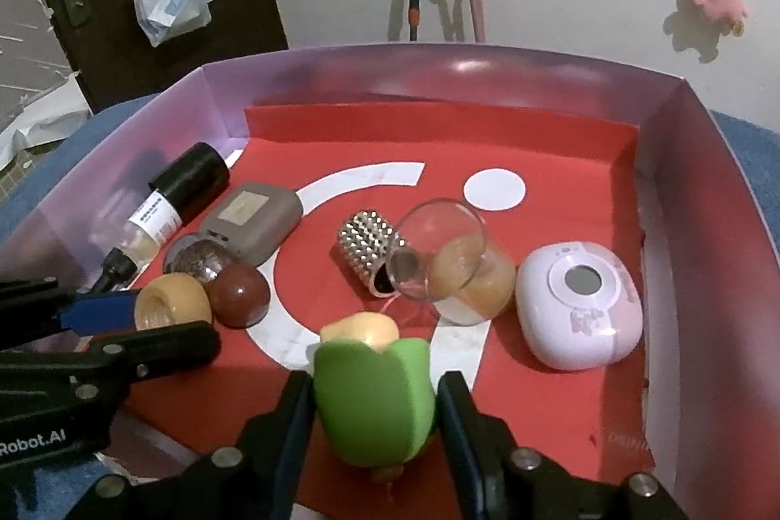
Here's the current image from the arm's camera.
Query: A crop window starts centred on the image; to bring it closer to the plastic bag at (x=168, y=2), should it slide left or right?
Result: Left.
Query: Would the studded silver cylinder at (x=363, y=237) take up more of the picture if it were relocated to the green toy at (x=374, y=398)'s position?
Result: Yes.
